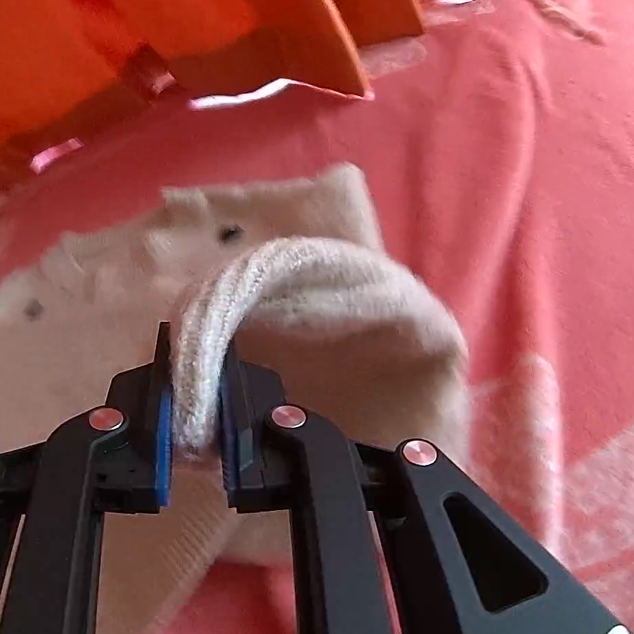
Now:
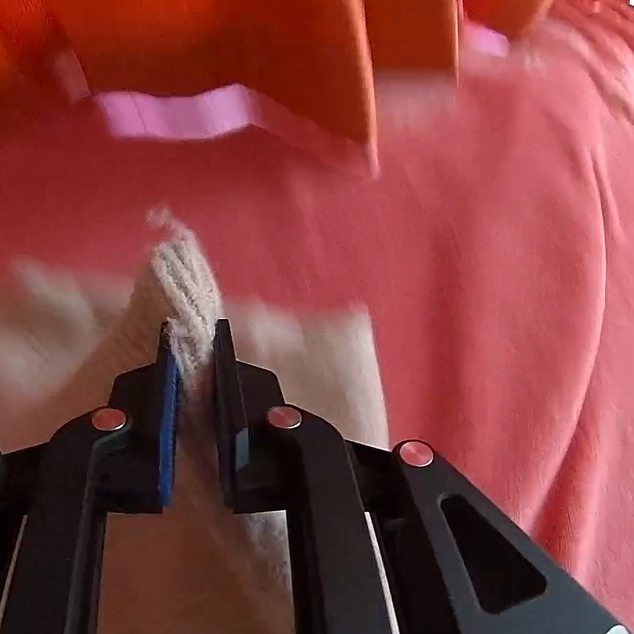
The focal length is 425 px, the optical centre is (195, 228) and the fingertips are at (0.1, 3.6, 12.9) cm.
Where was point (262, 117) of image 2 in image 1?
[295, 79]
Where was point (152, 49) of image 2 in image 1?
[218, 54]
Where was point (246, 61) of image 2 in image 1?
[281, 53]
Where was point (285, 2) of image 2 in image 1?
[292, 8]
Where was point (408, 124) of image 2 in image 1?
[392, 67]
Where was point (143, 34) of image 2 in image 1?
[211, 45]
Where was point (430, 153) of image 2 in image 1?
[406, 84]
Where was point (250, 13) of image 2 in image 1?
[276, 22]
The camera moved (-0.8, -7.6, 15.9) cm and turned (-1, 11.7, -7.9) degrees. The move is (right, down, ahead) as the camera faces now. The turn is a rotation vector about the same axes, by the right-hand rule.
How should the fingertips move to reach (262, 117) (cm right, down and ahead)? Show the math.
In image 1: (295, 79)
Lens distortion: too large to triangulate
Depth by eye ≈ 32.4 cm
Right of the camera ≈ 5.3 cm
Down from the camera ≈ -8.7 cm
From the fingertips = (right, down, depth) − fingertips = (5.3, -8.7, 32.4) − (0.1, 3.6, 12.9) = (5.2, -12.3, 19.5) cm
Between the fingers? no
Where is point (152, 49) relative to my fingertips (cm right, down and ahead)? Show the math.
In image 1: (218, 54)
Lens distortion: small
With the camera's turn undone = (218, 54) rotated by (1, -11.7, 7.9) degrees = (156, 43)
Disparity in y = 43 − 49 = -6 px, too small to triangulate
Depth by eye ≈ 31.2 cm
Right of the camera ≈ -3.3 cm
Down from the camera ≈ -14.0 cm
From the fingertips = (right, down, depth) − fingertips = (-3.3, -14.0, 31.2) − (0.1, 3.6, 12.9) = (-3.4, -17.6, 18.3) cm
Between the fingers? no
